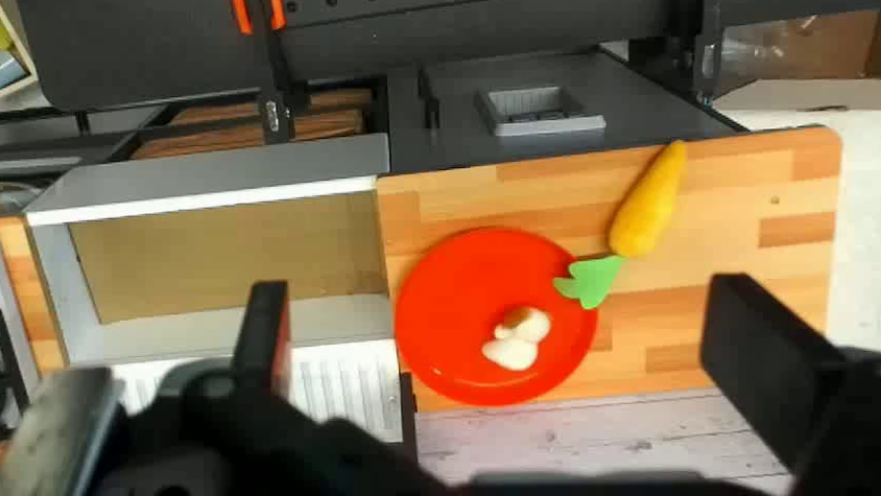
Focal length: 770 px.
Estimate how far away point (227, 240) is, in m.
0.807
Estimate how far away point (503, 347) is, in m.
0.716
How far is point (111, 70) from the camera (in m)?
0.524
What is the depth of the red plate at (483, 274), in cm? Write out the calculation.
Real span ≈ 18.7 cm
Edge pixels: (396, 316), (596, 316)
Apparent span = 596 - 396 = 200 px
Depth = focal length × real span / apparent span = 770 × 18.7 / 200 = 72.0 cm
